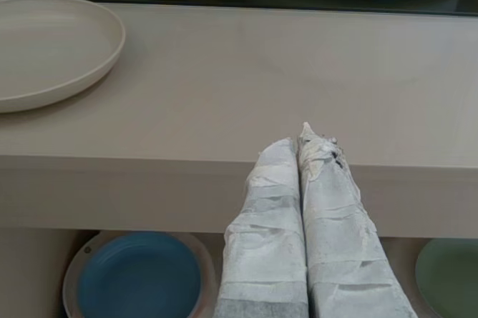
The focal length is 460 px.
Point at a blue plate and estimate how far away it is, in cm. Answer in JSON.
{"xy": [138, 291], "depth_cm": 72.1}
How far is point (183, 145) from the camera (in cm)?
35.7
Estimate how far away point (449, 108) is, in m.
0.404
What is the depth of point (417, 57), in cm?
46.5
